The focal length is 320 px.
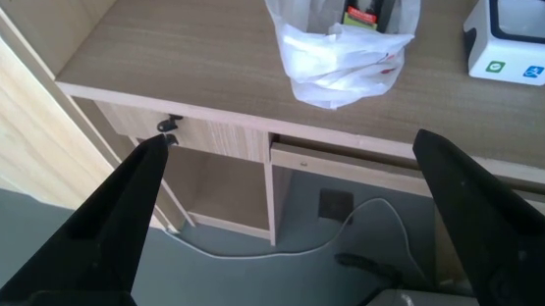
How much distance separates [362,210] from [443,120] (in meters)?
0.705

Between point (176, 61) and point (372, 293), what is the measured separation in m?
0.816

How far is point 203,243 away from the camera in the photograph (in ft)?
3.296

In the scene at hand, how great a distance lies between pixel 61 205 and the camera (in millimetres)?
988

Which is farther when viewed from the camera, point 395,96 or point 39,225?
point 39,225

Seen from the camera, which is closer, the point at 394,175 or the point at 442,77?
the point at 442,77

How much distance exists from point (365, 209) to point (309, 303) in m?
0.346

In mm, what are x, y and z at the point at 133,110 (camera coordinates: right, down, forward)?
(-210, -64, 479)

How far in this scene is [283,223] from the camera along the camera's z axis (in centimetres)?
103.8

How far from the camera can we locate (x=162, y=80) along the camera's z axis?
0.439 meters

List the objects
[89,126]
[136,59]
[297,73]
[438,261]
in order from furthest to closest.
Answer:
[438,261], [89,126], [136,59], [297,73]

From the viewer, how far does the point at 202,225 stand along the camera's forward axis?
3.389ft

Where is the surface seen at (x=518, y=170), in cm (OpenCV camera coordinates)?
(27.7, 1.9, 37.2)

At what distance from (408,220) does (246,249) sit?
517mm

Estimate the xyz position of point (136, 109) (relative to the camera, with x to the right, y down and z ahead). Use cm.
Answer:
(-20.4, -6.5, 47.5)

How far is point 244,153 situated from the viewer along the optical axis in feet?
1.702

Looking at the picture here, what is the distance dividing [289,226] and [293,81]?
0.717 meters

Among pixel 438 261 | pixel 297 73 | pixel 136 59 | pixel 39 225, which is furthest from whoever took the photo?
pixel 39 225

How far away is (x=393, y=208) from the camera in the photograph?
105.7cm

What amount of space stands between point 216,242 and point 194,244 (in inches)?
2.70

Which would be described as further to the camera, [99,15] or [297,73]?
[99,15]

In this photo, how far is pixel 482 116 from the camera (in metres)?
0.397

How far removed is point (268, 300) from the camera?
91.7 cm
